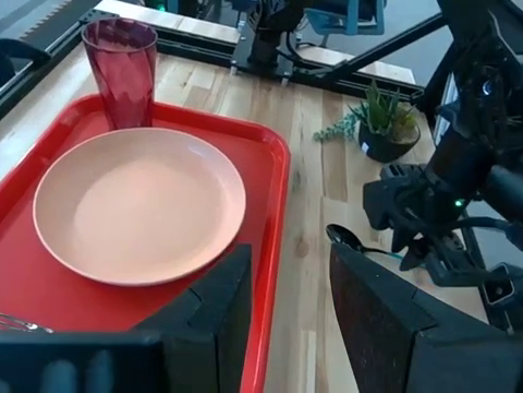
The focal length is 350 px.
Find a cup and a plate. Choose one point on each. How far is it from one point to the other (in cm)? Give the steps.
Cup: pixel (120, 39), depth ≈ 47.7 cm
Plate: pixel (138, 198), depth ≈ 47.1 cm
Gap in the image plane ≈ 21.7 cm
Depth gap = 47.7 - 47.1 = 0.6 cm
Total distance = √(gap in the image plane² + depth gap²) = √(21.7² + 0.6²) = 21.7 cm
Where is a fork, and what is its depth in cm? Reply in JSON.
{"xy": [3, 321], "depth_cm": 35.0}
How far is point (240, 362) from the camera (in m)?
0.083
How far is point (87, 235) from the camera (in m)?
0.421
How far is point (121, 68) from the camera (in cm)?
43.8
